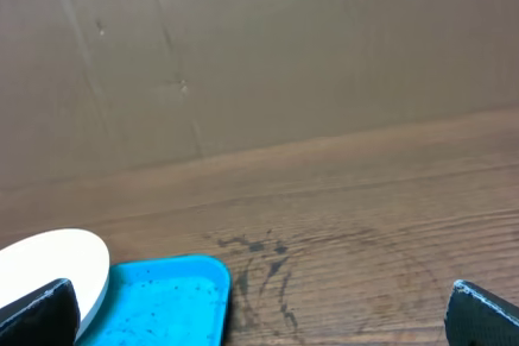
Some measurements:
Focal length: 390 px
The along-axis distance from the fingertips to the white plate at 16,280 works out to 24.4 centimetres.
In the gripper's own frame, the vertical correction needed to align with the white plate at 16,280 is 21.6 centimetres down.
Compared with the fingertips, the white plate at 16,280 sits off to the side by 26.3 centimetres left.
